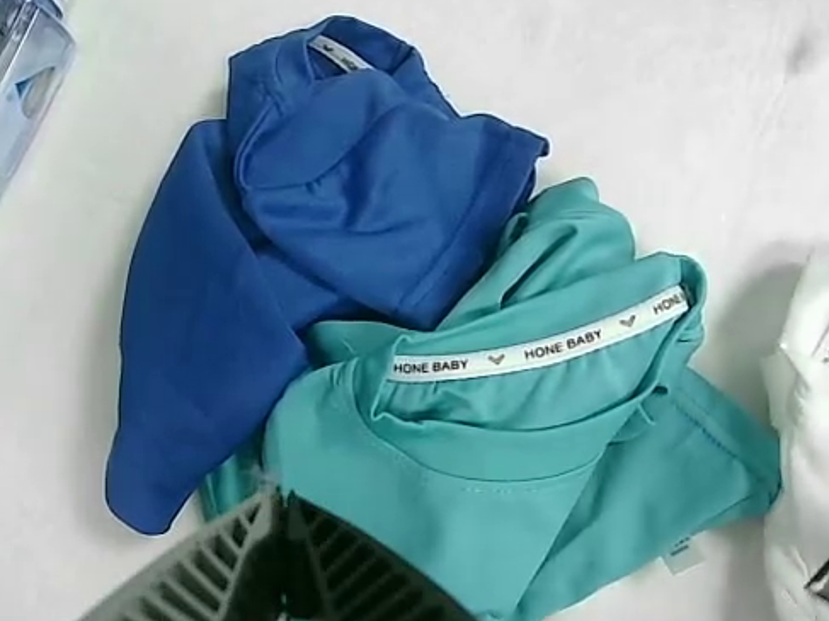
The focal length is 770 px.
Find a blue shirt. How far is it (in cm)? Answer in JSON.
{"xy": [295, 252], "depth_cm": 31.7}
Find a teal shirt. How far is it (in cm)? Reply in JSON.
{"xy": [531, 456], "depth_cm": 27.6}
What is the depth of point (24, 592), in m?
0.368
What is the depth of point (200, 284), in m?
0.326
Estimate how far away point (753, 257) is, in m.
0.318
